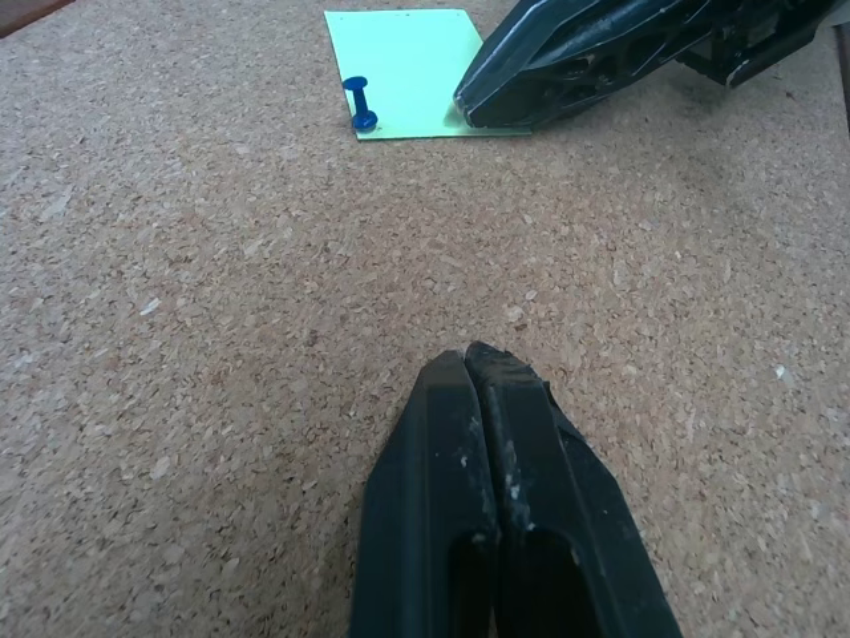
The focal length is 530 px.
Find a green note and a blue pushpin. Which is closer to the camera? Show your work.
Green note: at (412, 53), depth ≈ 17.7 cm
Blue pushpin: at (364, 120), depth ≈ 14.8 cm
Comparison: 14.8 < 17.7
Closer: blue pushpin
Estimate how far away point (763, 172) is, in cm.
15.5
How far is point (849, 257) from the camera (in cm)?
13.7
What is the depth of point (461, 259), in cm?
12.5
